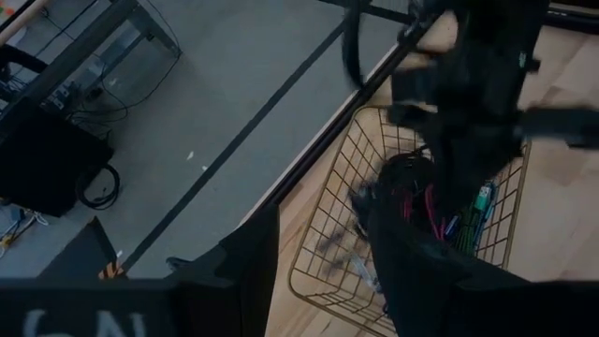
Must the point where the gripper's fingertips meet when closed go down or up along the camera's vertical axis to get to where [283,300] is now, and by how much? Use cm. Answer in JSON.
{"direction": "down", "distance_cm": 18.9}

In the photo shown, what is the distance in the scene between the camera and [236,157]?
179.9 centimetres

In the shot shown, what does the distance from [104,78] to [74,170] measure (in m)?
0.990

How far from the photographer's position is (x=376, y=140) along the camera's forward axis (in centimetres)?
55.6

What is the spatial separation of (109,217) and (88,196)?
1.012ft

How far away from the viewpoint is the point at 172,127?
7.012ft

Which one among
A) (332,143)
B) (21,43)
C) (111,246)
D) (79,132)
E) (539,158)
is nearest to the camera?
(539,158)

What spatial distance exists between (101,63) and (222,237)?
6.686 feet

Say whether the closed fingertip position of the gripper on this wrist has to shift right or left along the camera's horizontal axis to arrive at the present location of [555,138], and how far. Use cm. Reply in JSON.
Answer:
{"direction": "right", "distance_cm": 14.9}

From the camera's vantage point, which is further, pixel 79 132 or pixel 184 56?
pixel 184 56

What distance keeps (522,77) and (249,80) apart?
200.1cm

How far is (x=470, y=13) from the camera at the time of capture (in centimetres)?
22.0

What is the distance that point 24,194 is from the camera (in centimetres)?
187.4

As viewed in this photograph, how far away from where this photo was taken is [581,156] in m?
0.425

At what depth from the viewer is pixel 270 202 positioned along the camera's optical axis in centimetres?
56.8

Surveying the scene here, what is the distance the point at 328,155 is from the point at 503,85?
36.0 centimetres

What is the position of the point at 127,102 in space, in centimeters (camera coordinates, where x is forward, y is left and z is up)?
(247.6, 143.0, 56.7)

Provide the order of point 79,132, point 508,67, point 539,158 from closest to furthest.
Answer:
point 508,67 < point 539,158 < point 79,132

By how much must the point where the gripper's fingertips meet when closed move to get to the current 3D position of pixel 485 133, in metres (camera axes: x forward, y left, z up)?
(0.132, -0.137, 0.050)

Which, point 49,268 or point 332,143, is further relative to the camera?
point 49,268

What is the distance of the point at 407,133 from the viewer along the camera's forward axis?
54.1cm

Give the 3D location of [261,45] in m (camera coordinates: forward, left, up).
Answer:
(2.216, 0.293, 0.924)

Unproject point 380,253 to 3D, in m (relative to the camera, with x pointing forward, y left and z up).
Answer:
(0.094, -0.025, -0.026)

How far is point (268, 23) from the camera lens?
231.0 cm

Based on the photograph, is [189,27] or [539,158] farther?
[189,27]

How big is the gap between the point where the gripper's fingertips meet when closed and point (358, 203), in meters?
0.403

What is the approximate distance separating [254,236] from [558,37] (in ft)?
2.228
